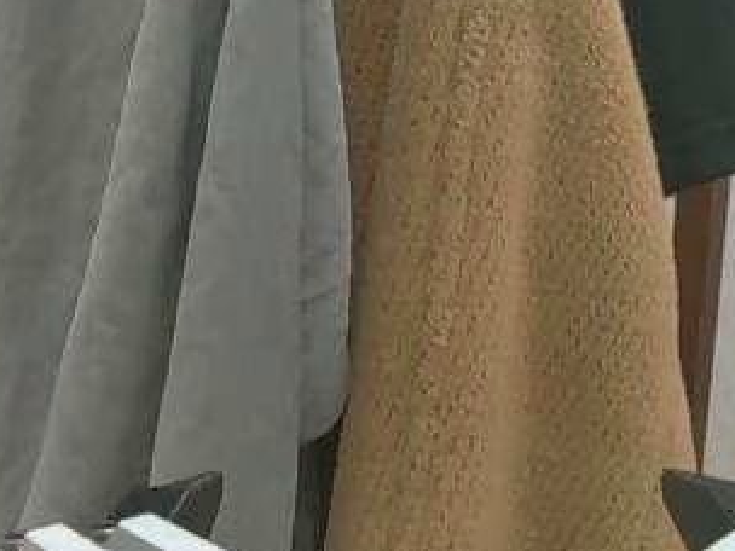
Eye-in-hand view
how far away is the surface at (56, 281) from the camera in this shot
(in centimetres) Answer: Estimated at 32.7 cm.
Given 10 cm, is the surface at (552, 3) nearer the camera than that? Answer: No
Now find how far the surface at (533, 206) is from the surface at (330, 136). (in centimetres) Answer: About 7.2 cm.
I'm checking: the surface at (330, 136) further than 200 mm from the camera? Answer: Yes
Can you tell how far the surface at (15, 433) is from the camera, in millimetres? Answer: It's about 327 mm away.
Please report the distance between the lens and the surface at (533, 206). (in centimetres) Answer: About 30.6 cm.
